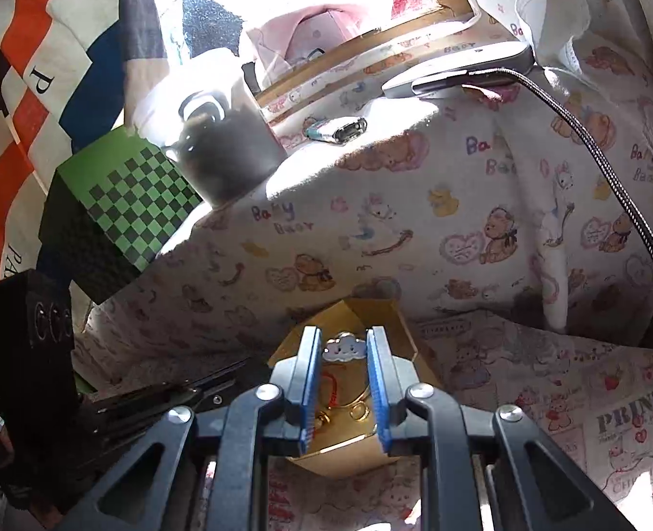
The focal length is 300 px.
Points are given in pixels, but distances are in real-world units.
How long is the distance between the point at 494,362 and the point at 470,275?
60mm

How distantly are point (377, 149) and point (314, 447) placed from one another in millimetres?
190

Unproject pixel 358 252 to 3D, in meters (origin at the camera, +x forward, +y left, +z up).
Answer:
(0.185, -0.020, 0.008)

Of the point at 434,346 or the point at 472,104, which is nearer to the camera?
the point at 472,104

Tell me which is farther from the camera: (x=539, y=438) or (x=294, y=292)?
(x=294, y=292)

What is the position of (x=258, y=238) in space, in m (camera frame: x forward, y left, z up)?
(0.194, 0.046, 0.018)

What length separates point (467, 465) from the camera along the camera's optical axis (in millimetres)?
48

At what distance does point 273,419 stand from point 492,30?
11.24 inches

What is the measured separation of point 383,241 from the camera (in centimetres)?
17.1

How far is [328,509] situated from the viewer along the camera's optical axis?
0.134m

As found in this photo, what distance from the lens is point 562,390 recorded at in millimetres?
123

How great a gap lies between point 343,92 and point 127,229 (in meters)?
0.224

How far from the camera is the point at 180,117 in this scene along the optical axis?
0.529 ft

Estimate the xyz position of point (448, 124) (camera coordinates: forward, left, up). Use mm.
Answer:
(121, -58, 68)

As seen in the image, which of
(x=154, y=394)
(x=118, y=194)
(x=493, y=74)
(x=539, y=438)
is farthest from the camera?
(x=118, y=194)

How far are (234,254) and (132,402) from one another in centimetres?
13.0

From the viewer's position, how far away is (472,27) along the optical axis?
0.159m

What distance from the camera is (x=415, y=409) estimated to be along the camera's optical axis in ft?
0.241

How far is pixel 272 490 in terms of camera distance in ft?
0.531

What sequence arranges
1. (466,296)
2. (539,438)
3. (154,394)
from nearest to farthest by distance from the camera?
(539,438) < (154,394) < (466,296)

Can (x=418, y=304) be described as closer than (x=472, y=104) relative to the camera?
No

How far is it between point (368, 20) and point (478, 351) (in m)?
0.392

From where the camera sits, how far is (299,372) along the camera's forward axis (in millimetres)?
92
